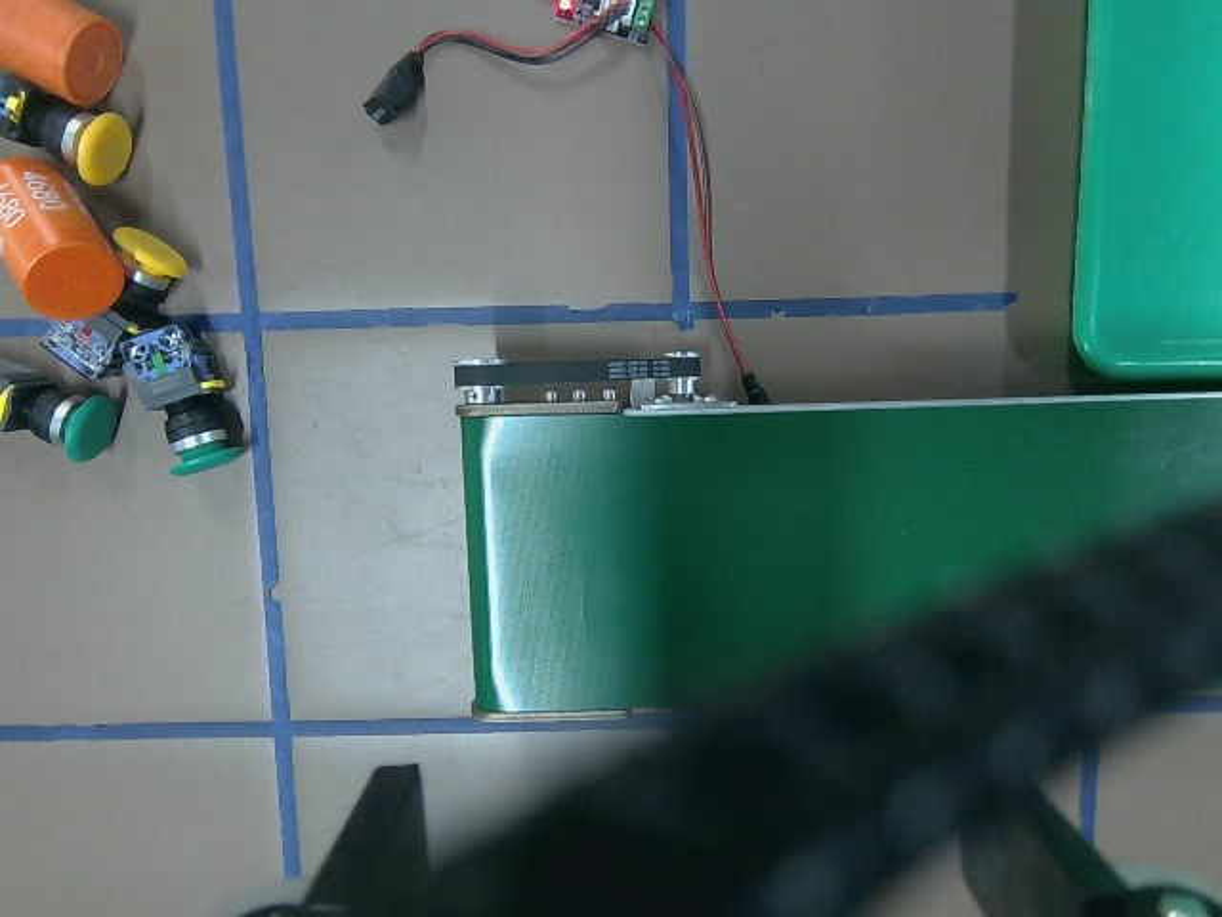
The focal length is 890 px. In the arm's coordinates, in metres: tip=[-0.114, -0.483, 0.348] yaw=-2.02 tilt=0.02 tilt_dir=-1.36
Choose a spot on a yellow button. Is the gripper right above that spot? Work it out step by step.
Yellow button: pixel (142, 247)
Spot straight below the gripper: (635, 524)
Error right in the image ≈ -0.254 m
Error up in the image ≈ 0.146 m
Image right, in the arm's axes = (cos(yaw), sin(yaw)) = (cos(-2.02), sin(-2.02)) = (-0.434, -0.901)
Image up, in the arm's axes = (-sin(yaw), cos(yaw)) = (0.901, -0.434)
Move = error right · image right + error up · image up = -0.254 · (-0.434, -0.901) + 0.146 · (0.901, -0.434) = (0.242, 0.165) m
Goal = tip + move = (-0.114, -0.483) + (0.242, 0.165) = (0.128, -0.318) m
Length of the move = √(0.242² + 0.165²) = 0.293 m
Lined up (within 0.02 m)? 0.293 ≥ 0.02, so no
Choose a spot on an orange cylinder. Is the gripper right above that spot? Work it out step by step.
Orange cylinder: pixel (65, 268)
Spot straight below the gripper: (635, 524)
Error right in the image ≈ -0.272 m
Error up in the image ≈ 0.132 m
Image right, in the arm's axes = (cos(yaw), sin(yaw)) = (cos(-2.02), sin(-2.02)) = (-0.434, -0.901)
Image up, in the arm's axes = (-sin(yaw), cos(yaw)) = (0.901, -0.434)
Move = error right · image right + error up · image up = -0.272 · (-0.434, -0.901) + 0.132 · (0.901, -0.434) = (0.237, 0.188) m
Goal = tip + move = (-0.114, -0.483) + (0.237, 0.188) = (0.123, -0.295) m
Length of the move = √(0.237² + 0.188²) = 0.303 m
Lined up (within 0.02 m)? 0.303 ≥ 0.02, so no
